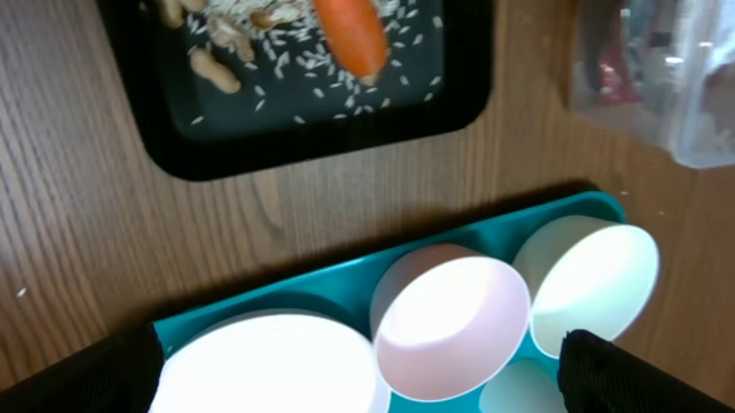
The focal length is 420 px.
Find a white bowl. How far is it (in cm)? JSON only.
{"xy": [585, 261], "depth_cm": 34.4}
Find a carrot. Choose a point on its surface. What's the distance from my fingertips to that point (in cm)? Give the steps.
Where the fingertips would meet: pixel (357, 346), depth: about 9.5 cm
Carrot: pixel (350, 21), depth: about 20.9 cm
Forward = object depth - fingertip depth = 20.9 - 9.5 = 11.4 cm
Right of the fingertips: about -0.5 cm
Down from the fingertips: about -12.2 cm
Distance = sqrt(forward^2 + right^2 + down^2) = sqrt(11.4^2 + (-0.5)^2 + (-12.2)^2) = 16.7 cm
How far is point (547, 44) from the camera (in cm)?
28.3
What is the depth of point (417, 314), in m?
0.327
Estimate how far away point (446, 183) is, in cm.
30.1
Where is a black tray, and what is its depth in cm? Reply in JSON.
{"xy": [240, 142], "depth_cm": 24.2}
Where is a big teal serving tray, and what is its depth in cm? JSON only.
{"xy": [332, 291], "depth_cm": 30.0}
